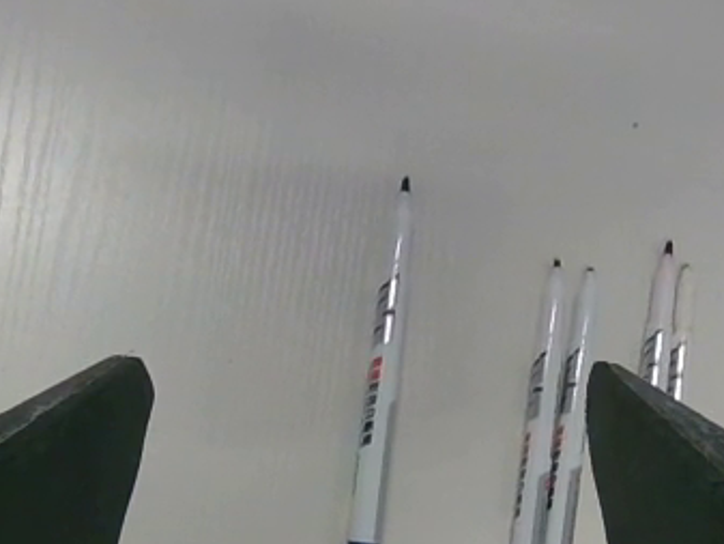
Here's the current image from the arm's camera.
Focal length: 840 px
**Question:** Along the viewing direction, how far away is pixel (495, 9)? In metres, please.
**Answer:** 0.33 m.

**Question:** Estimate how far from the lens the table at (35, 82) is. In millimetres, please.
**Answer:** 281 mm.

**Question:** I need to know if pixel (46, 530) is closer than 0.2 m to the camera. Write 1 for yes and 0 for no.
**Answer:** 1

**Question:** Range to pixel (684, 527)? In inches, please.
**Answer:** 4 in.

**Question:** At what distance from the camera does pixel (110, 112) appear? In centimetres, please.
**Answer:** 29 cm.

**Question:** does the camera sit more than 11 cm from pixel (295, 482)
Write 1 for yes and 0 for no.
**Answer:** 1

